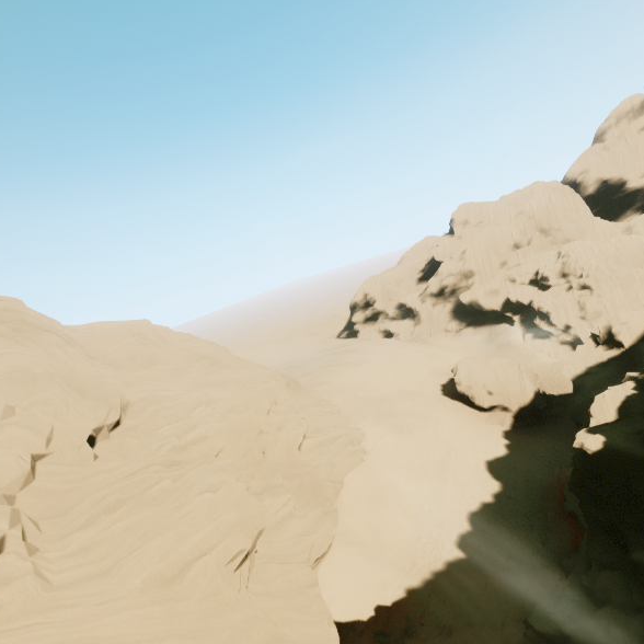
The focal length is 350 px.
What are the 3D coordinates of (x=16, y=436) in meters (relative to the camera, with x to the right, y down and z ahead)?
(-12.41, 4.65, 14.27)

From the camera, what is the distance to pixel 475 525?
1072 inches

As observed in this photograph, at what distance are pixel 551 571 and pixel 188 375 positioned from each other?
28330 mm

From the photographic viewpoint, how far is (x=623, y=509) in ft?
53.1

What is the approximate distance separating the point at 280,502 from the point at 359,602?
681 centimetres

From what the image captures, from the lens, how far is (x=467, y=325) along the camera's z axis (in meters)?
74.6

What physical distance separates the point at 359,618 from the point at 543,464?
2184 cm

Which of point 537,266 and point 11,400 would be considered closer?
point 11,400

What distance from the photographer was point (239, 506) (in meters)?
14.9

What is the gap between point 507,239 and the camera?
247 feet

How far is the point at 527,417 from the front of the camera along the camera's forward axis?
38890mm

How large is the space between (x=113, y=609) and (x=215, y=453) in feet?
35.1

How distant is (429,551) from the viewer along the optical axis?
82.9 ft

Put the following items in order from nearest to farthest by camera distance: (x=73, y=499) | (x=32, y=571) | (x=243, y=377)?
1. (x=32, y=571)
2. (x=73, y=499)
3. (x=243, y=377)

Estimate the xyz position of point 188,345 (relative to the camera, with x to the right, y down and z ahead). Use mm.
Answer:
(-13641, 2410, 35798)

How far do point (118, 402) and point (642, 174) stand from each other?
356ft

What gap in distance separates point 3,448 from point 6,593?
269 inches

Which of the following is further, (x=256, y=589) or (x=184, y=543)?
(x=256, y=589)

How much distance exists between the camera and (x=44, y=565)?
10.7m

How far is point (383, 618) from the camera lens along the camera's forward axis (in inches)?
783

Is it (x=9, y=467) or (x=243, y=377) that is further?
(x=243, y=377)

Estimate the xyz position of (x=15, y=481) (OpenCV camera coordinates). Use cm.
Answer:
(-1155, 601, 1329)

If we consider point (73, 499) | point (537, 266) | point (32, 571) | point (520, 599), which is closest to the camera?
point (32, 571)
